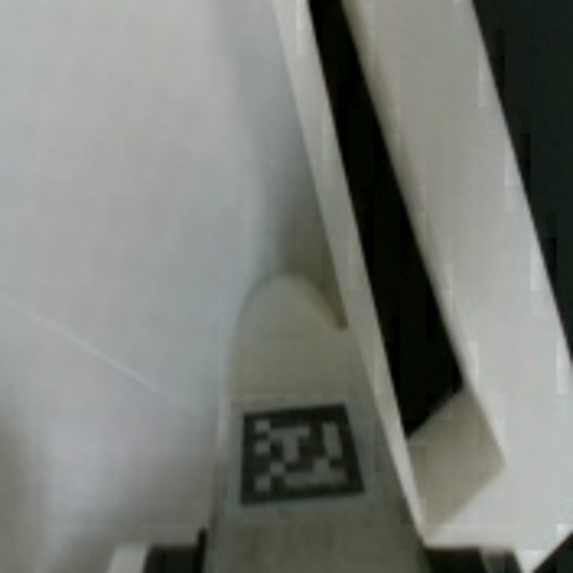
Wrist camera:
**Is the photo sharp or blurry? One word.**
Blurry

**How much distance separates the camera from the spot seen at 444,245 (cm)? Number only.**
11.8

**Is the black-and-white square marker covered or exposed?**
Exposed, fully visible

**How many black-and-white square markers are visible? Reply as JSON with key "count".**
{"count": 1}

